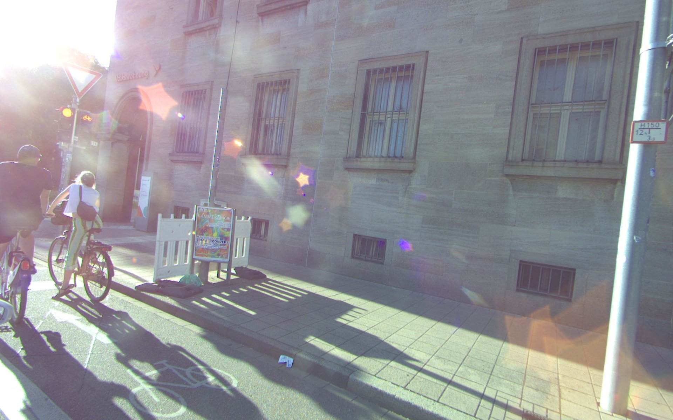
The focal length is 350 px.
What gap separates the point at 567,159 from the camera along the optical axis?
227 inches

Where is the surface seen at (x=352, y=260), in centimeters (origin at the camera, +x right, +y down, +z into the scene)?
(31, 88, 774)

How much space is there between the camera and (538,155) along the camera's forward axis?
6277 millimetres

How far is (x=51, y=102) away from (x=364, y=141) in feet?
134

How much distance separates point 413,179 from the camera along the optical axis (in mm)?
7121

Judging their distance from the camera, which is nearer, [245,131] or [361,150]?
[361,150]

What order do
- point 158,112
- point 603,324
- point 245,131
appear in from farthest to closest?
point 158,112 → point 245,131 → point 603,324

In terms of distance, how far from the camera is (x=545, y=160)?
5.95 m

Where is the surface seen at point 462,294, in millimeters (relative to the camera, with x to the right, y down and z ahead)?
(2334, 1352, 6501)

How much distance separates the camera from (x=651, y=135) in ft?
9.93

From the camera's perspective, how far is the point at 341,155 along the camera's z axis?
802 centimetres

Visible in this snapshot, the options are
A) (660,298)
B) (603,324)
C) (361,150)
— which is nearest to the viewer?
(660,298)

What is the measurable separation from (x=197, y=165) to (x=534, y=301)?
959cm

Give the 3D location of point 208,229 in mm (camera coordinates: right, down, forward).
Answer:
(-2163, 162, 5761)

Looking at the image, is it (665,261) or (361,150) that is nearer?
(665,261)

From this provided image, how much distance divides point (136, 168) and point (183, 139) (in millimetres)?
4940

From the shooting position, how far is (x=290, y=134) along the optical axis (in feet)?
29.0

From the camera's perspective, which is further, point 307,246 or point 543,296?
point 307,246

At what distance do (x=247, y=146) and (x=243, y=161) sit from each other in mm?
431

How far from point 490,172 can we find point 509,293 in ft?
6.97

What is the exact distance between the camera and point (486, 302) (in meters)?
6.27

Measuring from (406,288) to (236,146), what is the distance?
6125 mm

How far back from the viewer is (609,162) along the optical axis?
5.46m
